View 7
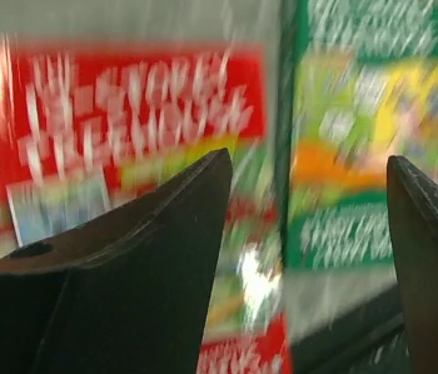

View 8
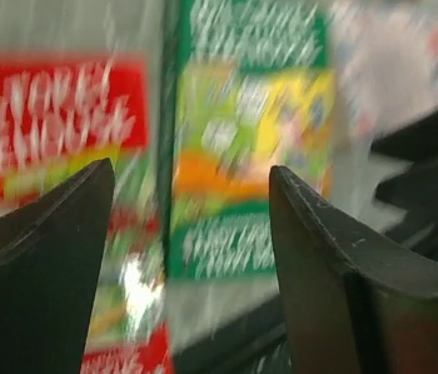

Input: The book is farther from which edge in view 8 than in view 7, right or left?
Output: Right.
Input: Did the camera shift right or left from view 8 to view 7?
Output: Left.
